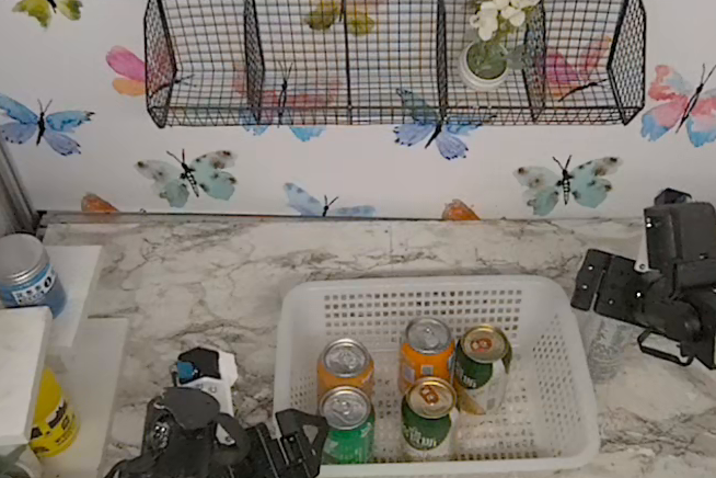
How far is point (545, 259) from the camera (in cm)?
118.7
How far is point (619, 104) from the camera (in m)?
1.00
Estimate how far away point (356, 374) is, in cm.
92.4
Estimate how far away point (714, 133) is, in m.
1.15
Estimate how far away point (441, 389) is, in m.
0.91
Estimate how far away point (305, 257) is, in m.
1.19
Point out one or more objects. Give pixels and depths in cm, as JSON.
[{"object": "green soda can", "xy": [347, 430], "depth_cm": 88.0}, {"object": "green gold beer can", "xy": [428, 402], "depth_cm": 89.3}]
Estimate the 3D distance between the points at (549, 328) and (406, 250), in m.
0.27
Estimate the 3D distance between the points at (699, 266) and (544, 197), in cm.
49.2
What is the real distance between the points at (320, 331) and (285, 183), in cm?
27.7
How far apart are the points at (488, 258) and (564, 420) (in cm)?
31.4
